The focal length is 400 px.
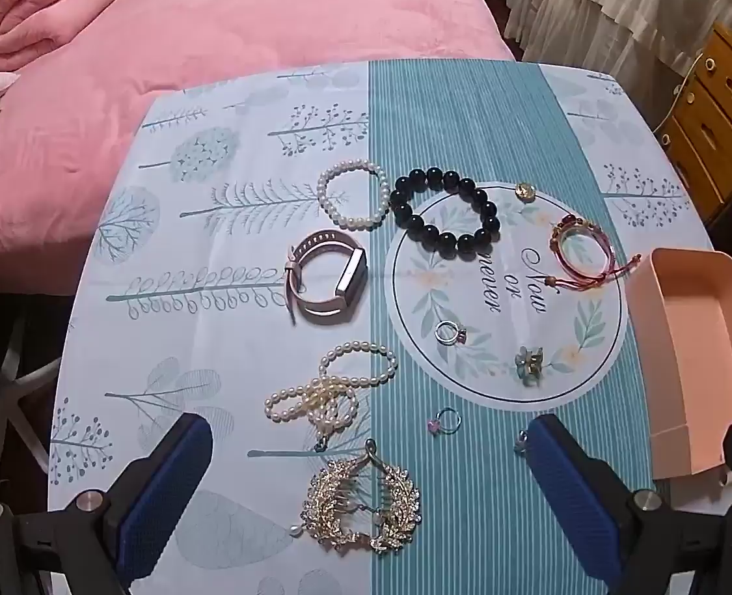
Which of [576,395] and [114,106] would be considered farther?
[114,106]

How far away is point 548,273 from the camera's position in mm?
302

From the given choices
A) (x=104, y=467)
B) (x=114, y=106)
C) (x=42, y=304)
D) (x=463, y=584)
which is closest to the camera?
(x=463, y=584)

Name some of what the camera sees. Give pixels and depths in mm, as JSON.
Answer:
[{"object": "gold hair comb", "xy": [361, 504], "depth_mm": 235}]

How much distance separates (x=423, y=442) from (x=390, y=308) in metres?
0.10

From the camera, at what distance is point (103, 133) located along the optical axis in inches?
25.27

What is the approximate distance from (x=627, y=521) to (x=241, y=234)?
1.101ft

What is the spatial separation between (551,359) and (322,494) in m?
0.19

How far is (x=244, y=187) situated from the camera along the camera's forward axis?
1.179 ft

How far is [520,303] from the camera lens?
291 millimetres

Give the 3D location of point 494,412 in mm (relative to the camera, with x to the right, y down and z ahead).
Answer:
(88, 79, 257)

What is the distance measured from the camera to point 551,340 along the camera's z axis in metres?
0.28

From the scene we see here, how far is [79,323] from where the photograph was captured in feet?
1.00

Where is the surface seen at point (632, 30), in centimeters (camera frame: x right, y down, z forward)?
(74.6, -74.9, 74.5)

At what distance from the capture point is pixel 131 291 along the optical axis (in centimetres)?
31.6

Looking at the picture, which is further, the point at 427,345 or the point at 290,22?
the point at 290,22

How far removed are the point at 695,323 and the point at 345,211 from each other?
0.34m

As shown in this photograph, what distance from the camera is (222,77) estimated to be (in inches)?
26.58
